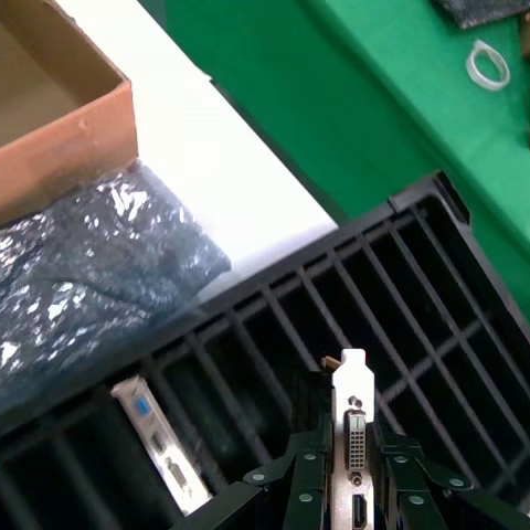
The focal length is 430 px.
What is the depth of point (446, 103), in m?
0.753
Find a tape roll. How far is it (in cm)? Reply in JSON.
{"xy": [478, 49], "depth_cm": 81.3}
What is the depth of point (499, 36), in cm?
85.5
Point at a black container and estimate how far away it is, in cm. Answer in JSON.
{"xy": [400, 286], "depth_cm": 47.1}
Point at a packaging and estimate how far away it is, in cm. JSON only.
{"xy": [52, 104], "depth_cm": 50.1}
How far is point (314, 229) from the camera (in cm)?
57.7
